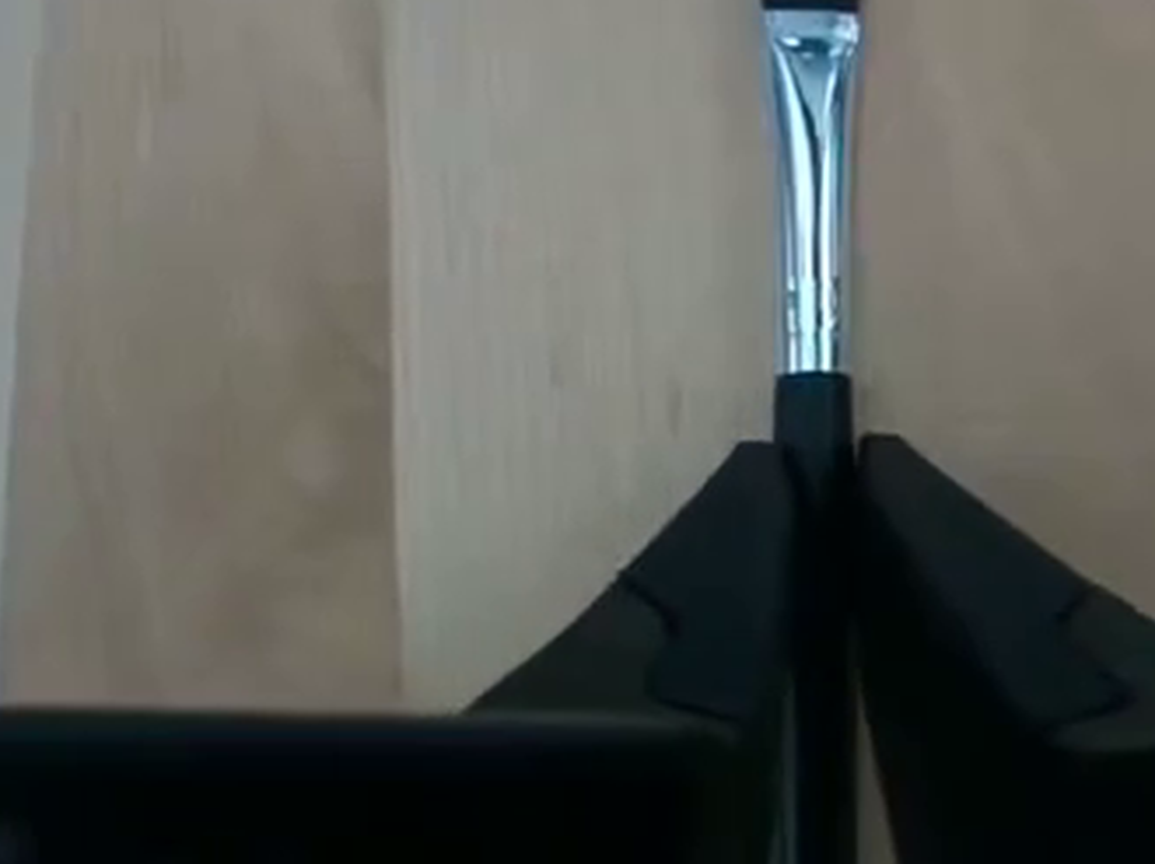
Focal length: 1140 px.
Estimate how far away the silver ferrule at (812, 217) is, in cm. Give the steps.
Real span ≈ 4.1 cm
Endpoints: (812, 12), (812, 372)
Span in the image = 372 − 12 = 360 px
Depth = focal length × real span / span in the image = 1140 × 4.1 / 360 = 13.0 cm
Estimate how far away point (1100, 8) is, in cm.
12.7
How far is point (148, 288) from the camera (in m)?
0.138
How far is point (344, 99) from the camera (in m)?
0.140
